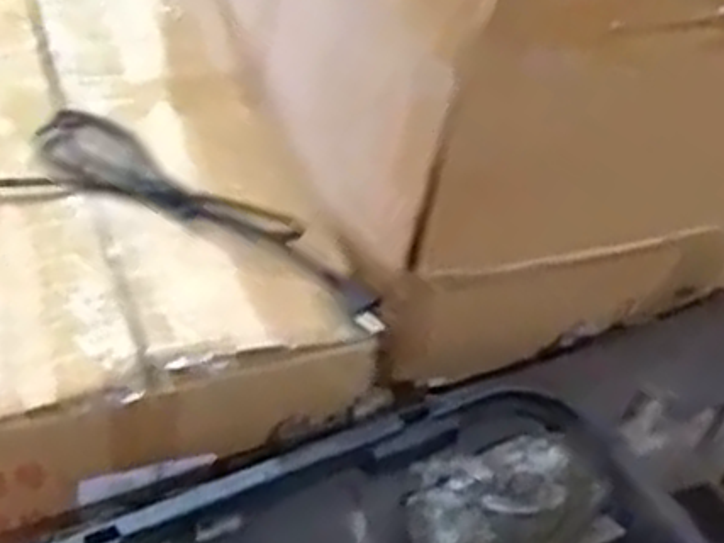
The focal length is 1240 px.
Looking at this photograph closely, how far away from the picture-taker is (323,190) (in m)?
0.949

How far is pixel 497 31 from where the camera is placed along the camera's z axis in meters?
0.746

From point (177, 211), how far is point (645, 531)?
1.558 ft

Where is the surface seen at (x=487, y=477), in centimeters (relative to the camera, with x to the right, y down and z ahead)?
(8.8, 14.7, 90.3)

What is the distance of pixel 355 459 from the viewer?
86.0 cm

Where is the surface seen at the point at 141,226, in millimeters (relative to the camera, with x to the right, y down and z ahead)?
(-164, -33, 910)

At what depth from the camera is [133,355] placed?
832mm

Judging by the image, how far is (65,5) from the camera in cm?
103.4

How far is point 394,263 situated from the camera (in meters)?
0.893

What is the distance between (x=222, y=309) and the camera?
0.857 meters

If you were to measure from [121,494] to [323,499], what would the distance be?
0.151 m

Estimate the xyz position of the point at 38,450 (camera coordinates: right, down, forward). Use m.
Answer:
(-0.215, 0.118, 0.814)

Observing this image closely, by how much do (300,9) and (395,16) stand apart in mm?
149

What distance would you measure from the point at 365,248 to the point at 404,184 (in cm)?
7.8

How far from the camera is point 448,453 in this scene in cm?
90.1

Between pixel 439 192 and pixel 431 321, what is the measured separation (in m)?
0.131

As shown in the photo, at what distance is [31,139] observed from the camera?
3.122 feet
